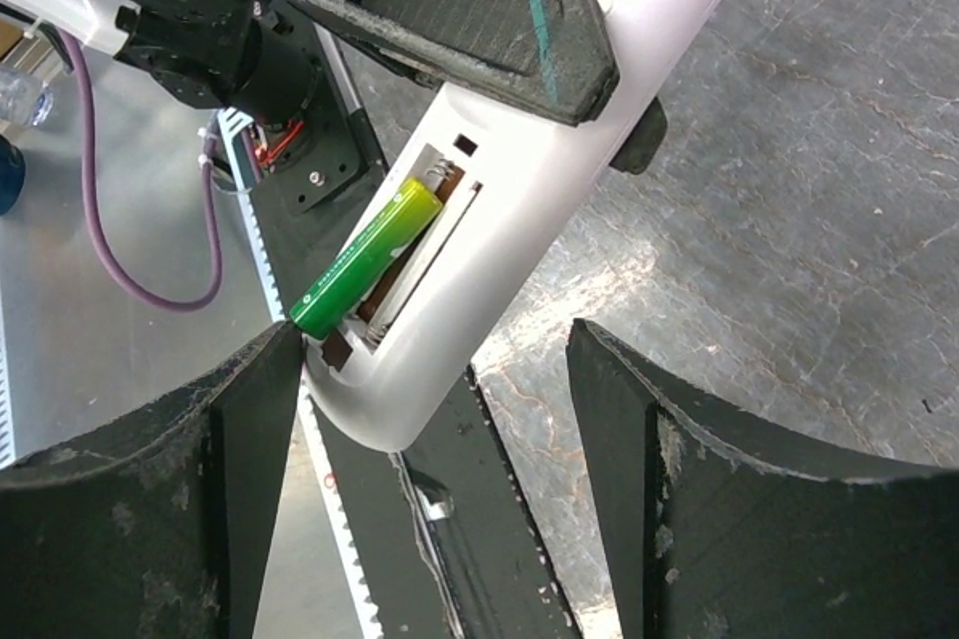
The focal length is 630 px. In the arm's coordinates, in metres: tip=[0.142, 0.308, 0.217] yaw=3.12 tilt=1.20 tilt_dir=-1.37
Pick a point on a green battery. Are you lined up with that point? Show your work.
Green battery: at (407, 214)
Where the gripper would land if it went straight down: (432, 331)
Offset right in the picture ≈ 0.004 m
Offset up in the picture ≈ 0.023 m
Picture right, in the arm's axes = (cos(yaw), sin(yaw)) = (cos(3.12), sin(3.12)) = (-1.000, 0.022)
Picture up, in the arm's axes = (-sin(yaw), cos(yaw)) = (-0.022, -1.000)
Move = offset right · picture right + offset up · picture up = 0.004 · (-1.000, 0.022) + 0.023 · (-0.022, -1.000) = (-0.005, -0.023) m
Goal = tip + move = (0.142, 0.308) + (-0.005, -0.023) = (0.137, 0.285) m
Distance to move = √((-0.005)² + (-0.023)²) = 0.024 m
Lined up (within 0.02 m)? 0.024 ≥ 0.02, so no
